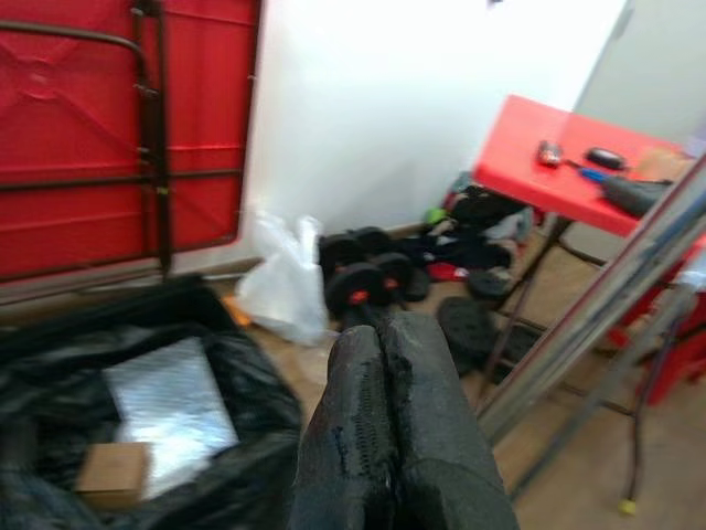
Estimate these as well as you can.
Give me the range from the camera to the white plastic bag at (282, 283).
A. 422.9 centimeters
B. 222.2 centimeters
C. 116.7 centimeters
C. 116.7 centimeters
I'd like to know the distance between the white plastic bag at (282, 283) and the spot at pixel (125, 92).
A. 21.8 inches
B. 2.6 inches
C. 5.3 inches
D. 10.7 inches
A. 21.8 inches
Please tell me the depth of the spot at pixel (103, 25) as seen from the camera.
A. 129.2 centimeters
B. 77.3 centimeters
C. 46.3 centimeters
B. 77.3 centimeters
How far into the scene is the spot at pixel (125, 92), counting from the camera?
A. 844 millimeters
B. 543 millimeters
A. 844 millimeters
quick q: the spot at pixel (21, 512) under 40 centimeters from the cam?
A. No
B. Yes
A. No
